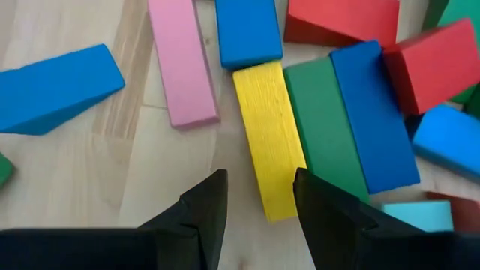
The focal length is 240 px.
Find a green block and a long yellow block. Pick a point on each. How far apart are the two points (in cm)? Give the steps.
Green block: pixel (324, 127), depth: about 11.8 cm
Long yellow block: pixel (270, 139), depth: about 12.0 cm
Offset across the image: about 2.7 cm
Depth offset = 12.0 - 11.8 = 0.2 cm
Total distance = sqrt(offset across the image^2 + depth offset^2) = sqrt(2.7^2 + 0.2^2) = 2.7 cm
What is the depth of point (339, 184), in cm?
11.5
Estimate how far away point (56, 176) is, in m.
0.144
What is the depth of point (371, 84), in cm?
11.7
